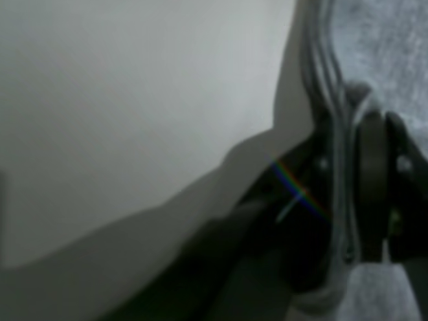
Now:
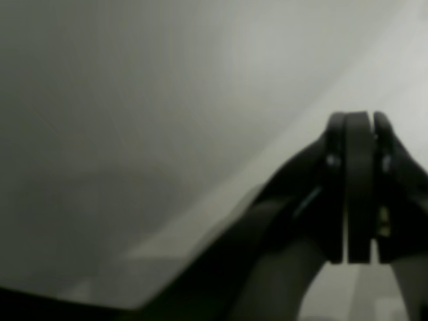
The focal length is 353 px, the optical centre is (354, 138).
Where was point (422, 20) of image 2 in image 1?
hidden
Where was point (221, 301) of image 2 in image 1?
on the gripper
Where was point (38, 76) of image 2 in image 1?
out of view
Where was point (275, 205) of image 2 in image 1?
on the gripper
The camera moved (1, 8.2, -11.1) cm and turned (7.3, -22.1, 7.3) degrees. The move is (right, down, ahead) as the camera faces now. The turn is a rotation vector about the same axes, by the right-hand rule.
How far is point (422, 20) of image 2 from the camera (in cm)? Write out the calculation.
In image 1: hidden, so can't triangulate
Depth: about 22.6 cm
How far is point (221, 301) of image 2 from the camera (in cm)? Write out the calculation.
In image 1: it moves with the camera, so can't triangulate
Depth: about 5.6 cm
